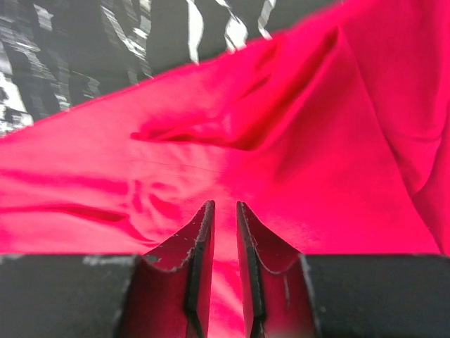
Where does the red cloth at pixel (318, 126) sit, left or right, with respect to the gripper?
For the red cloth at pixel (318, 126), it's right.
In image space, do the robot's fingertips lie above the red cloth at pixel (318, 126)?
No.
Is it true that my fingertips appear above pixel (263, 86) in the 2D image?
No.
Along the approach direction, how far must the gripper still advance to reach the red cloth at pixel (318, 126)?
About 33 mm.
